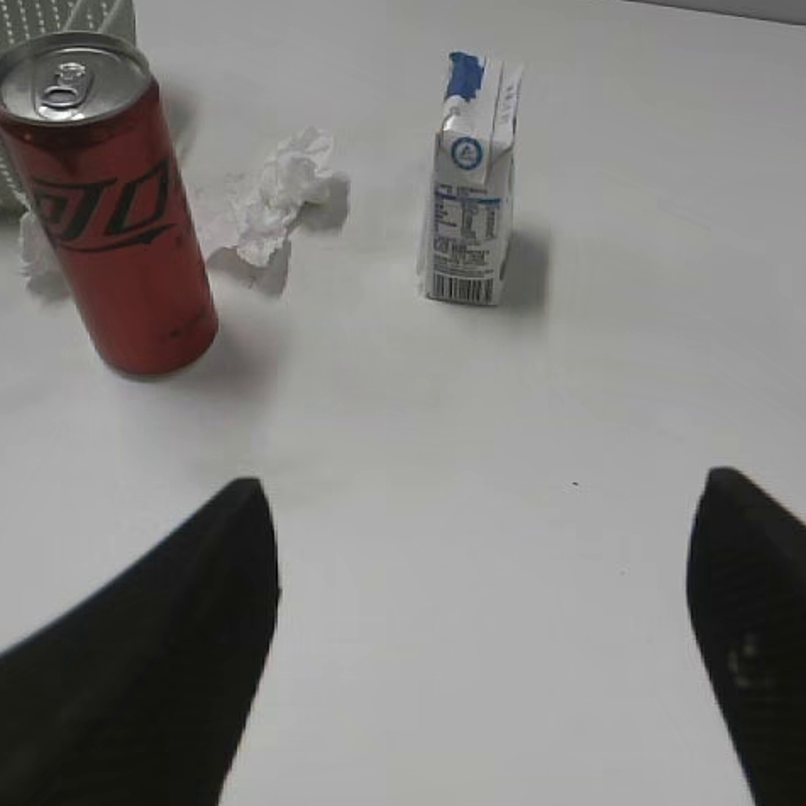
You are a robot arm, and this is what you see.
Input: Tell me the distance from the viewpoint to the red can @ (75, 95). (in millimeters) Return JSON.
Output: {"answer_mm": 278}
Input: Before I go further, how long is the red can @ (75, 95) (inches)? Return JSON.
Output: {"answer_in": 5.6}
